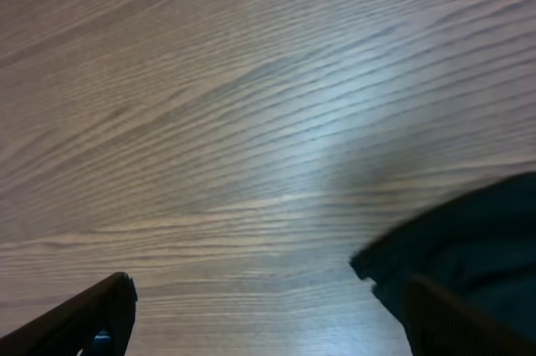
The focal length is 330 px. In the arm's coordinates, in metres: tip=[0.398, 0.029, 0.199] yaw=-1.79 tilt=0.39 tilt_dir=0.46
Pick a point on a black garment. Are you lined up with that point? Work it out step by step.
Black garment: at (503, 245)
Going straight down, the gripper lands at: (326, 180)
Offset right in the picture ~ 0.135 m
Offset up in the picture ~ -0.041 m
Picture right, in the arm's axes = (cos(yaw), sin(yaw)) = (cos(-1.79), sin(-1.79)) = (-0.217, -0.976)
Picture up, in the arm's axes = (-sin(yaw), cos(yaw)) = (0.976, -0.217)
Move = offset right * picture right + offset up * picture up = 0.135 * (-0.217, -0.976) + (-0.041) * (0.976, -0.217) = (-0.069, -0.123) m
Goal = tip + move = (0.398, 0.029) + (-0.069, -0.123) = (0.329, -0.094) m
Distance to move = sqrt((-0.069)**2 + (-0.123)**2) = 0.141 m
Lined up (within 0.02 m)? 0.141 >= 0.02, so no
